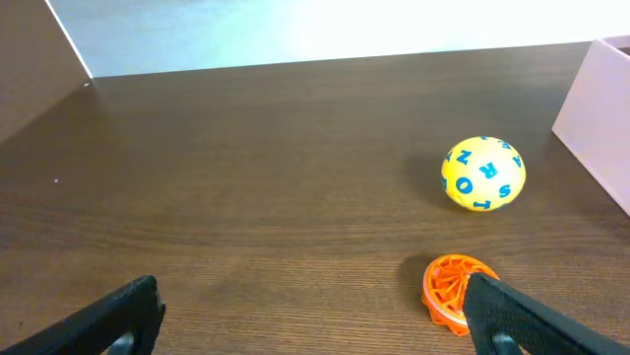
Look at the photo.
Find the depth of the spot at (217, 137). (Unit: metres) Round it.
0.43 metres
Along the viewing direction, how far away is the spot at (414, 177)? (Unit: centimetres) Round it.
33 centimetres
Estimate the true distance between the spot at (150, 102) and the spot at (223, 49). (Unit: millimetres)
166 millimetres
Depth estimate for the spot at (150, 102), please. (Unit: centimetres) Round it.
54 centimetres
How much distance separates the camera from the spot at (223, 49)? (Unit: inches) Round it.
24 inches
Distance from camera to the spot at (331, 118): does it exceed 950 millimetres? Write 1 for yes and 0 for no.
0
